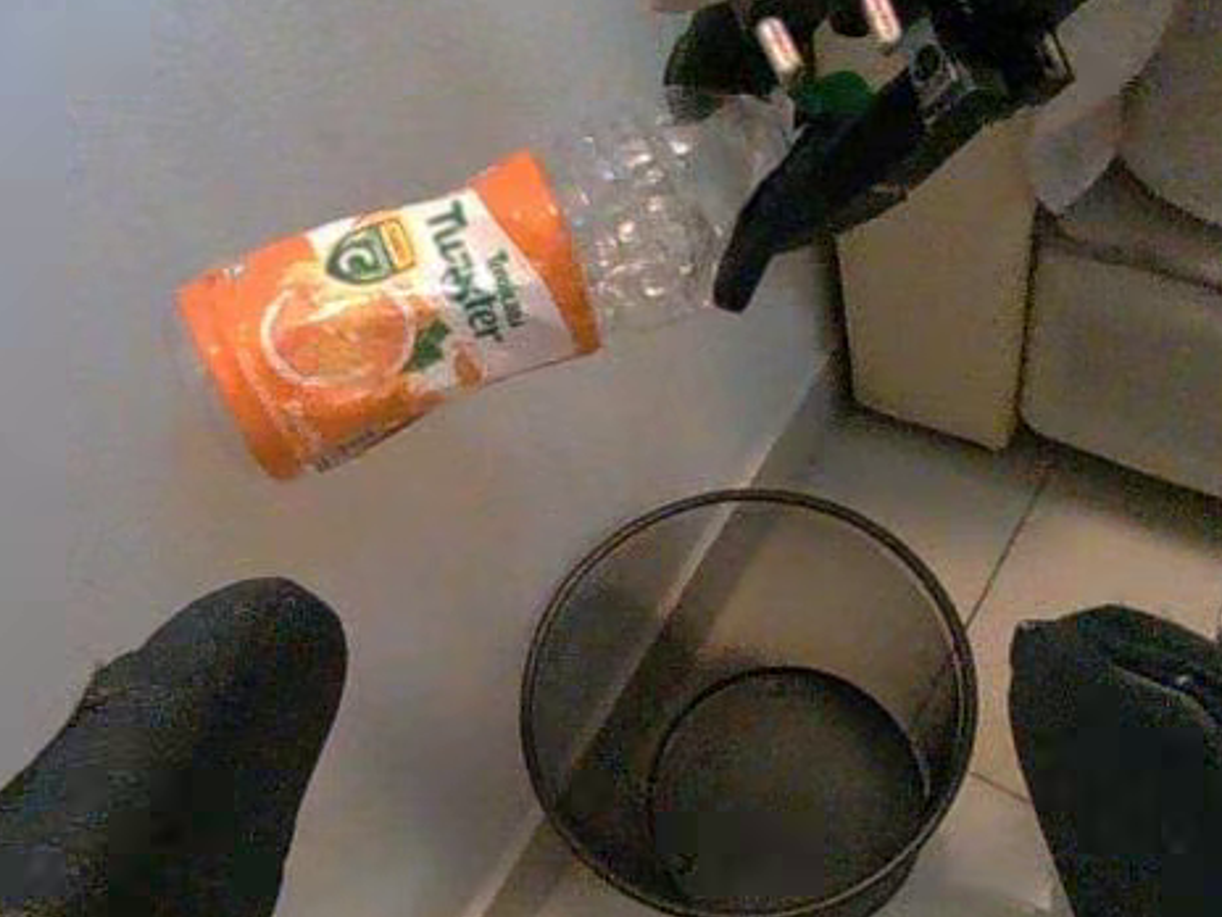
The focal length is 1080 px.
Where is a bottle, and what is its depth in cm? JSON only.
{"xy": [346, 328], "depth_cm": 26.1}
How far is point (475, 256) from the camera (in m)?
0.260
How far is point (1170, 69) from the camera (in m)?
0.554
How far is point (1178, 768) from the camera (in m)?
0.076
